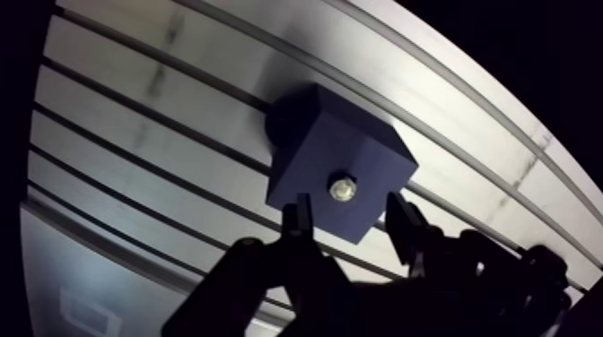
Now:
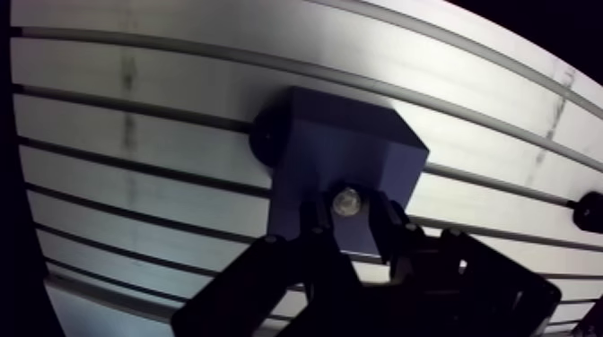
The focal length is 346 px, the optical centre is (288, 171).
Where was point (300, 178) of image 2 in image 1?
[311, 159]
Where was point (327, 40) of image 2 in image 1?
[356, 53]
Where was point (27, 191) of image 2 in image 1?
[33, 111]
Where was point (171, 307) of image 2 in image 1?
[139, 256]
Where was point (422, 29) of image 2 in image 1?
[435, 67]
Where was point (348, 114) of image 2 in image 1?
[360, 119]
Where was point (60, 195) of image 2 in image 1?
[66, 123]
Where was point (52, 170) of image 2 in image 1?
[67, 97]
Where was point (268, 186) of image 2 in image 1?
[269, 164]
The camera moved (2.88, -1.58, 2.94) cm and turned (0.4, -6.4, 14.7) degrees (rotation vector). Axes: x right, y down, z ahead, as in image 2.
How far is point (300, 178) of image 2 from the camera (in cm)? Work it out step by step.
In image 1: (311, 159)
Lens distortion: small
With the camera's turn undone = (311, 159) rotated by (-0.4, 6.4, -14.7) degrees = (346, 151)
Disparity in x = 346 − 300 = 46 px
Pixels from centre = 346 − 288 = 58 px
Depth = (focal length × move right − pixels from centre × move ahead) ÷ disparity = (346 × 2.88 − 58 × 2.94) ÷ 46 = (996.48 − 170.52) ÷ 46 = 825.96 ÷ 46 = 18.0 cm
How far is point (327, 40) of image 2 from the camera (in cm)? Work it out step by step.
In image 1: (356, 53)
Lens distortion: too large to triangulate
Depth ≈ 21.2 cm
